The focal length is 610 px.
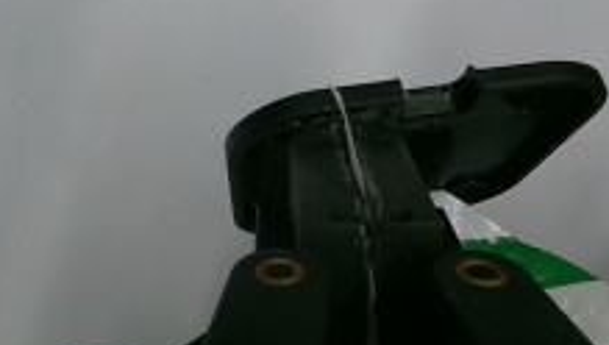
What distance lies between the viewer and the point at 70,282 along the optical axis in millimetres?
246

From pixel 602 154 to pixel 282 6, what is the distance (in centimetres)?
15.8

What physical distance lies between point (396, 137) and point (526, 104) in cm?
2.0

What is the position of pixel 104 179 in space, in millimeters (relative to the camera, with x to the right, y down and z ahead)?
(-84, 3, 251)

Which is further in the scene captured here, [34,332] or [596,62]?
[596,62]

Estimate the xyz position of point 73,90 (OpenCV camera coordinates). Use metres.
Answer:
(-0.099, -0.035, 0.253)

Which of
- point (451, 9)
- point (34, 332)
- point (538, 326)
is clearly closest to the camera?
point (538, 326)

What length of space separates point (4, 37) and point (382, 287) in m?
0.233

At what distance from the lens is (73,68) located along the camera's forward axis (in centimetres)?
25.4

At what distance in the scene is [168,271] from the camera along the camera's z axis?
0.250 m

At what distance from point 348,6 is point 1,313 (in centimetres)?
19.5

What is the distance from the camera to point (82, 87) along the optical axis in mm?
254

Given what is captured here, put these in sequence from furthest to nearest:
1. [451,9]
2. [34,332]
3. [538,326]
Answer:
[451,9], [34,332], [538,326]

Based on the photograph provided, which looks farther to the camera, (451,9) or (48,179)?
(451,9)

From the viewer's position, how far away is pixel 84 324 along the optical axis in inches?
9.63

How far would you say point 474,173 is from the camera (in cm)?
13.0

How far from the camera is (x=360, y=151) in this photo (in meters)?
0.092

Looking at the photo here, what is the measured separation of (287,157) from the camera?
0.093 metres

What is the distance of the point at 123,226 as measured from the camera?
25.0cm

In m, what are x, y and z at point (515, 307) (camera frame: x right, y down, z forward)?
(0.023, 0.014, 0.066)

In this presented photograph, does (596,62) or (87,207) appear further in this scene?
(596,62)

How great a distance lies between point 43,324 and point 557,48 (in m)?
0.253

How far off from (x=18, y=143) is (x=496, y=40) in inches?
8.45
